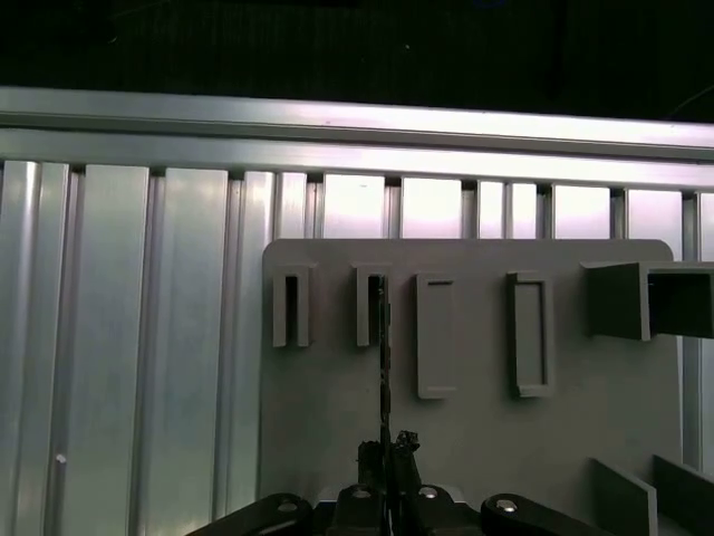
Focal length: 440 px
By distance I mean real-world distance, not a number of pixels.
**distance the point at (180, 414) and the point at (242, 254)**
8.3 cm

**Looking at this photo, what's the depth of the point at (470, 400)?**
21.4 cm

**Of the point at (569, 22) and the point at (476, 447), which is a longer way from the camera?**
The point at (569, 22)

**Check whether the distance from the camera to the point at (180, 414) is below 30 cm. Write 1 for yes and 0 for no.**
1

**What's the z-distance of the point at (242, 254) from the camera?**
21.8 cm

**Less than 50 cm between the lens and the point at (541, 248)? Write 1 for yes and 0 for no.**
1

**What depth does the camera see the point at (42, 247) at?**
21.4 cm

